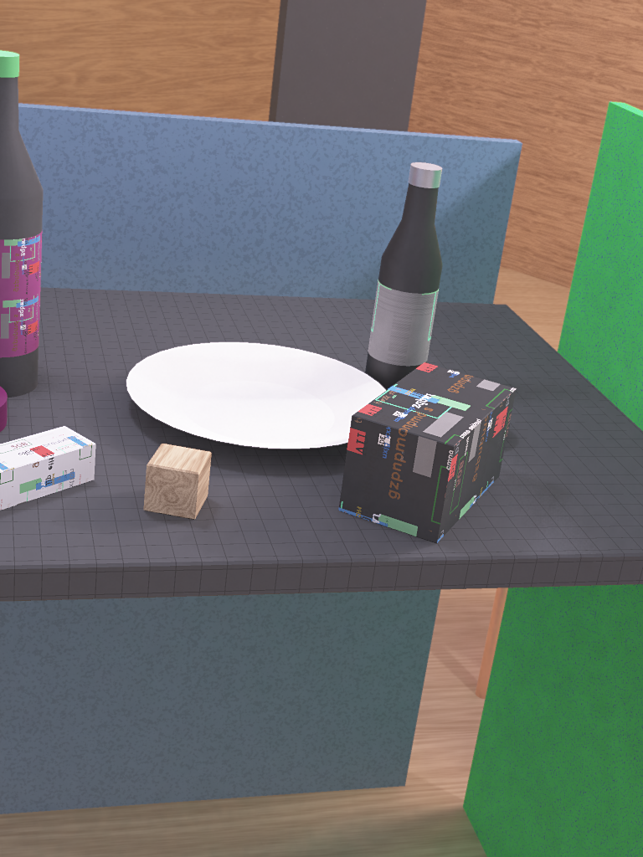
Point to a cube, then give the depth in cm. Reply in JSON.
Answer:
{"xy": [177, 481], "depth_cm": 97.8}

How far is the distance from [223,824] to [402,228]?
1.045 metres

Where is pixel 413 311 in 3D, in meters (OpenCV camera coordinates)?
(0.088, -0.113, 1.219)

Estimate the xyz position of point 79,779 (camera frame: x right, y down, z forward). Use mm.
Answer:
(-353, 512, 1841)

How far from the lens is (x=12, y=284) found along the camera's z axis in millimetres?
1116

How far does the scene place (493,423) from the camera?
1055 millimetres

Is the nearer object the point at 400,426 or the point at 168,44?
the point at 400,426

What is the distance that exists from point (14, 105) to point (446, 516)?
19.89 inches

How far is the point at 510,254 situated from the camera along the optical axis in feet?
15.611

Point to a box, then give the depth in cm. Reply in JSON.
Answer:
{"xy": [425, 450], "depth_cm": 97.8}

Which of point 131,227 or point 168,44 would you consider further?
point 168,44

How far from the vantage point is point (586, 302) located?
1581mm

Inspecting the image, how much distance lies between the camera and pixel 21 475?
0.970 metres

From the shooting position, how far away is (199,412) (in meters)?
1.171

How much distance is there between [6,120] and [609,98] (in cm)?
362.3

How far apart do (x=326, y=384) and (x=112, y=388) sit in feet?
0.689

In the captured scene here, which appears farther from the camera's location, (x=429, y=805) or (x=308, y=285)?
(x=429, y=805)

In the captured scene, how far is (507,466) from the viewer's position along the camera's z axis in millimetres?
1151

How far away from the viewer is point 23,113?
1427mm
